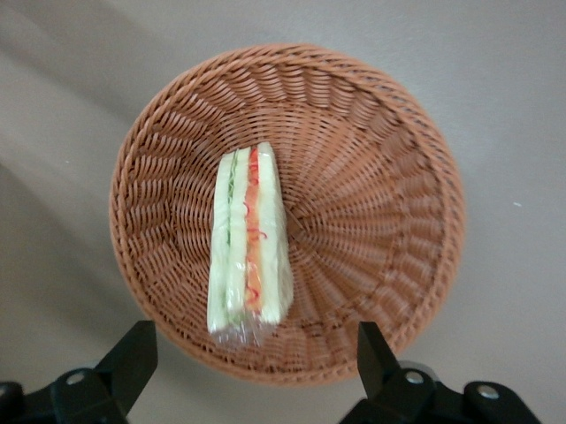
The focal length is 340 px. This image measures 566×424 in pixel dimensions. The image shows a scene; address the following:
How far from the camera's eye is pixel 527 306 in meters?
0.334

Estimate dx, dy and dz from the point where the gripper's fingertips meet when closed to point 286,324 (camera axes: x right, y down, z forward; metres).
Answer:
(0.013, 0.057, 0.184)

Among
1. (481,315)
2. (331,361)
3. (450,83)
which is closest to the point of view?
(450,83)

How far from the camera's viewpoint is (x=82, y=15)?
1.003 feet

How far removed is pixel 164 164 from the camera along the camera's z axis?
0.308 m

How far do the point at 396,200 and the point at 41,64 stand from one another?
1.159 ft

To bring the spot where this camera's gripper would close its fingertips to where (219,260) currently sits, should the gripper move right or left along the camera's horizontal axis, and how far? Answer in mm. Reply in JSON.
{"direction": "left", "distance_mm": 35}

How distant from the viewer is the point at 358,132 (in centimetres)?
29.6

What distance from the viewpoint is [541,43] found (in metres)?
0.276

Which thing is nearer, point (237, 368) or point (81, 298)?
point (237, 368)

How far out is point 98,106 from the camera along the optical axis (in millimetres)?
325

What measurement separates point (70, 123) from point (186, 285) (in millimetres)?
195

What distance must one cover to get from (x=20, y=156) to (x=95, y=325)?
19.7 cm

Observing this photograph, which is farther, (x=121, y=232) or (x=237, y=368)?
(x=237, y=368)

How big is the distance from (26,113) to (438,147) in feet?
1.241

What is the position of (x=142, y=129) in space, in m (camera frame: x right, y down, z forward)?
(-0.113, -0.069, 0.270)

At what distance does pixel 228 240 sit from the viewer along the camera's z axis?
25.1cm

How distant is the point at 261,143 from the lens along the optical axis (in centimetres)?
29.1

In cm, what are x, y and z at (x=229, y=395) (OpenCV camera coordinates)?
(-6.5, 20.8, 39.6)

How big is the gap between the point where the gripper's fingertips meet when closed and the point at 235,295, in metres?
0.068

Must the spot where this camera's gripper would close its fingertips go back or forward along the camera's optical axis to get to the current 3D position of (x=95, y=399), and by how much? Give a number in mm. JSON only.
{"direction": "back", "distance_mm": 71}

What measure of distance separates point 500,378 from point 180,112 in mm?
409

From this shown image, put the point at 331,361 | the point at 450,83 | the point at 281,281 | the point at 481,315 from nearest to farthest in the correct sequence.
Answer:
the point at 281,281
the point at 450,83
the point at 331,361
the point at 481,315

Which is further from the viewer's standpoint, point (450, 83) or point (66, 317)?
point (66, 317)

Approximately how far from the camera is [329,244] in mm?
323

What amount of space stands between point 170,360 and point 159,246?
15.1 centimetres

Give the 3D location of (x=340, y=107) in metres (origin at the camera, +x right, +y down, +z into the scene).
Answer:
(0.045, -0.090, 0.282)
